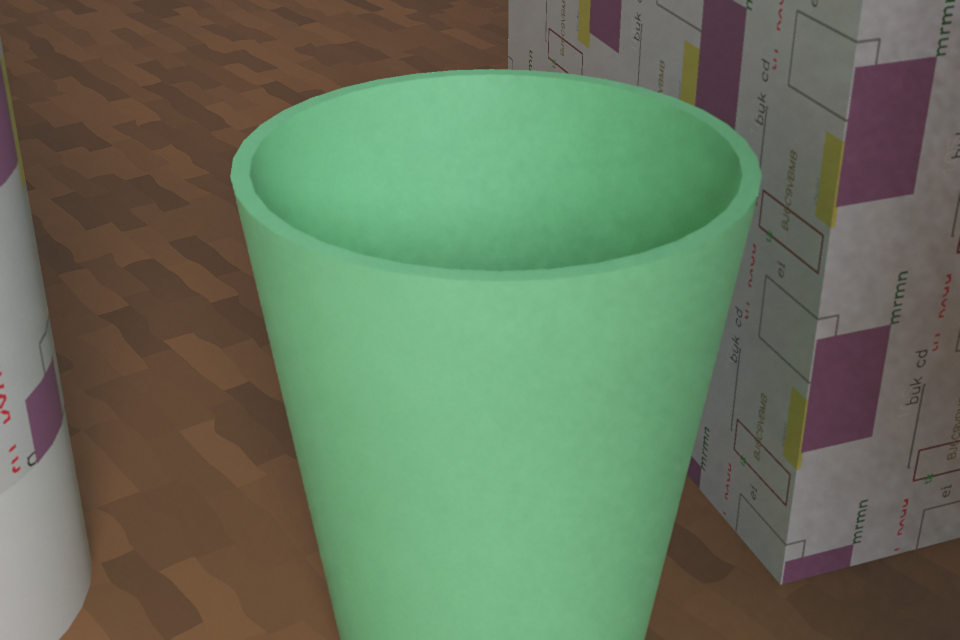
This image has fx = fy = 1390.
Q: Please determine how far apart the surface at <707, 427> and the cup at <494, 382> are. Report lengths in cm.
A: 11.7
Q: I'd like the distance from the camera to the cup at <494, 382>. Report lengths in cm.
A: 20.0
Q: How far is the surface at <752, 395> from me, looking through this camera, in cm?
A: 28.3
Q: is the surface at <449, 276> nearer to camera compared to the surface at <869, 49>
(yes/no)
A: yes
